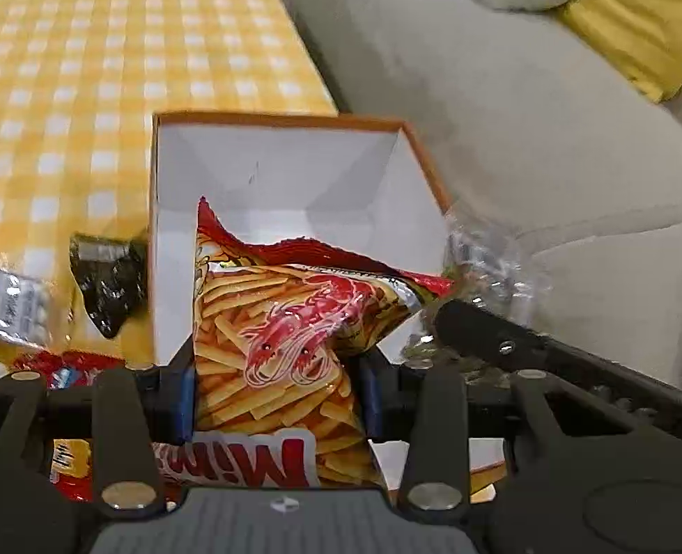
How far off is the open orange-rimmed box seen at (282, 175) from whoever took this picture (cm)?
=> 44.9 centimetres
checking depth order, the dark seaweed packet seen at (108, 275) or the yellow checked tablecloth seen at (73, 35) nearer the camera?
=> the dark seaweed packet
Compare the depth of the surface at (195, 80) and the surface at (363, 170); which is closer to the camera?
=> the surface at (363, 170)
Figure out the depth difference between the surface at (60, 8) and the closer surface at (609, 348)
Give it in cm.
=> 11.0 centimetres
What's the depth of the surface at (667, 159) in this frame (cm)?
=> 77.2 centimetres
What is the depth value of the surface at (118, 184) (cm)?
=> 45.7 centimetres
